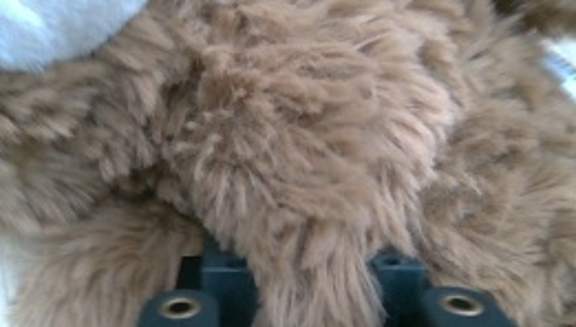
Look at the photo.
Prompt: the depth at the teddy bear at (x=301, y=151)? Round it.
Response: About 9 centimeters

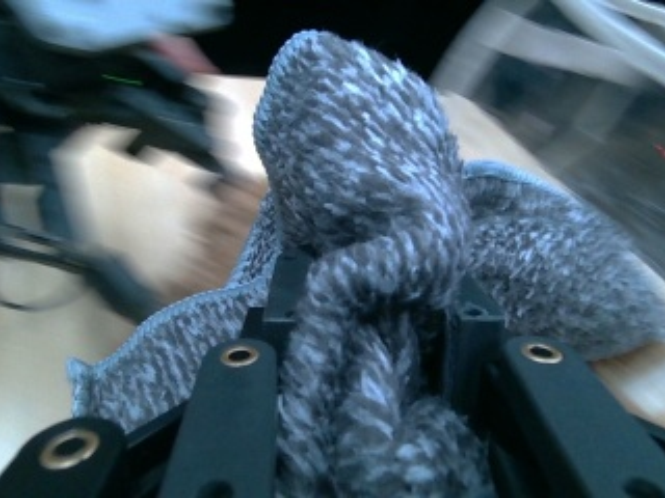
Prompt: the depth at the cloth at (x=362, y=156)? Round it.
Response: About 9 centimeters

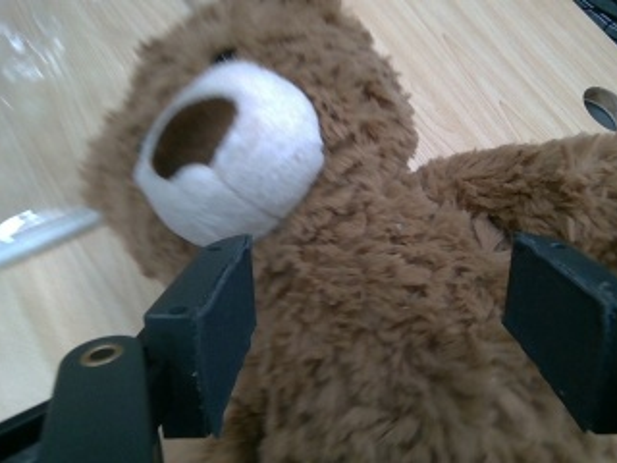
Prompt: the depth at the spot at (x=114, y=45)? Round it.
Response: About 27 centimeters

